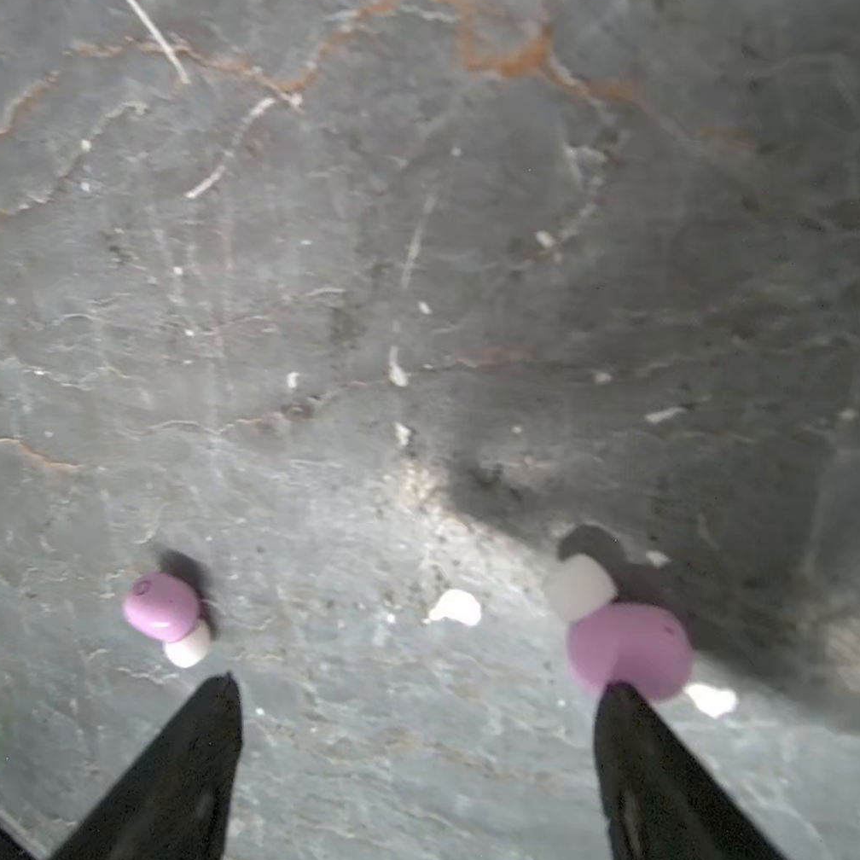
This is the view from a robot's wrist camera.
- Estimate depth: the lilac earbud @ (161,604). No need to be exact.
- Around 16 cm.
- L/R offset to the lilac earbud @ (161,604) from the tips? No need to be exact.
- From here, 7 cm left.
